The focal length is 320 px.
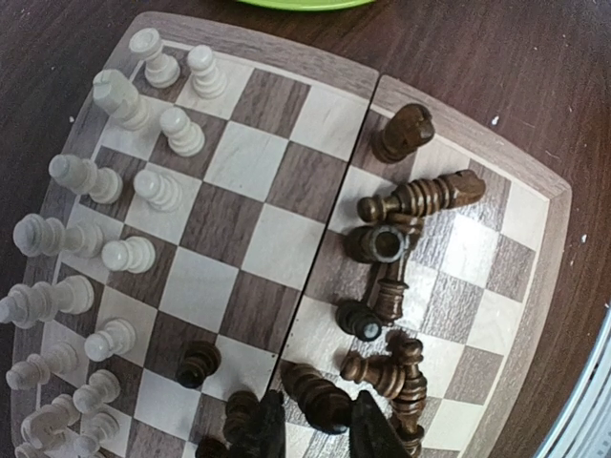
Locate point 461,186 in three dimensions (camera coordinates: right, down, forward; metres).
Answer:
(0.066, -0.023, 0.133)

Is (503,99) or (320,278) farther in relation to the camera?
(503,99)

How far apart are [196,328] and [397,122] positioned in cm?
12.1

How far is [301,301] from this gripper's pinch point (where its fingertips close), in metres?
0.052

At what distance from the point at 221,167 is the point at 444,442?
183mm

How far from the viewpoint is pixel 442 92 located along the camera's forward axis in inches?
6.99

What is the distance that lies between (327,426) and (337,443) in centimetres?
6.7

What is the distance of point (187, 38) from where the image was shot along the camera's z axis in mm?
137

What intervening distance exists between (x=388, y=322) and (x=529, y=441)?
0.188 metres

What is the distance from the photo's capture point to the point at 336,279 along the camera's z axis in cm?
13.9

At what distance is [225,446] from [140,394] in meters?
0.048

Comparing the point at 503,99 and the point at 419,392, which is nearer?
the point at 419,392

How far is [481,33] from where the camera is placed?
0.607ft

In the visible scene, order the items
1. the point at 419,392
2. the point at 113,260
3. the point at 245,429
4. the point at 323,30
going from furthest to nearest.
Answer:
the point at 323,30, the point at 419,392, the point at 113,260, the point at 245,429

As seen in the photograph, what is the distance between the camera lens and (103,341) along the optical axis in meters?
0.105

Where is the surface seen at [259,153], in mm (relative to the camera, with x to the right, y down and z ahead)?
(-24, -38, 138)

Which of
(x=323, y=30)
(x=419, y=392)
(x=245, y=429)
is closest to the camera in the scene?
(x=245, y=429)

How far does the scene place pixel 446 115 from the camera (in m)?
0.149

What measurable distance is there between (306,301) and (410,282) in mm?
49

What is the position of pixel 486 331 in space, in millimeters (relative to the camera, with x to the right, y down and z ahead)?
(90, 49, 148)

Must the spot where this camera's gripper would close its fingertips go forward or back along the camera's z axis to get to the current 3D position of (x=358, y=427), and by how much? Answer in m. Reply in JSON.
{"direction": "back", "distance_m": 0.021}

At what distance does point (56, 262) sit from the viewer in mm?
126

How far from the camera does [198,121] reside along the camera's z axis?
13.6 centimetres

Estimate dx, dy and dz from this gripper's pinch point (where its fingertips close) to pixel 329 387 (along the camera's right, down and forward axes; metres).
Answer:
(0.004, -0.003, 0.006)

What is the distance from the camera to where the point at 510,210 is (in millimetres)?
152

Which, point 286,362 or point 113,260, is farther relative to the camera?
point 286,362

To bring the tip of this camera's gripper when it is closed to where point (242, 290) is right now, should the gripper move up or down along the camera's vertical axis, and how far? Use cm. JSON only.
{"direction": "up", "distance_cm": 3.0}
